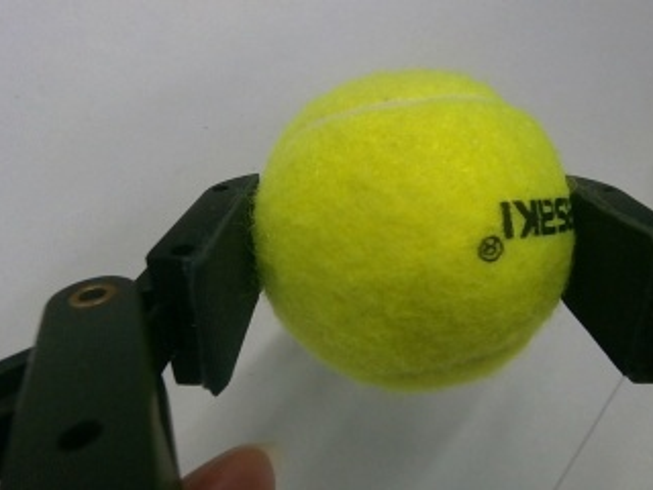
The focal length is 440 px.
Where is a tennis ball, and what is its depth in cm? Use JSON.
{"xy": [413, 237], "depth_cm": 7.8}
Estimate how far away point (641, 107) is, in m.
0.229
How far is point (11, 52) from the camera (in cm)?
18.2
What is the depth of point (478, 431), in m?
0.152
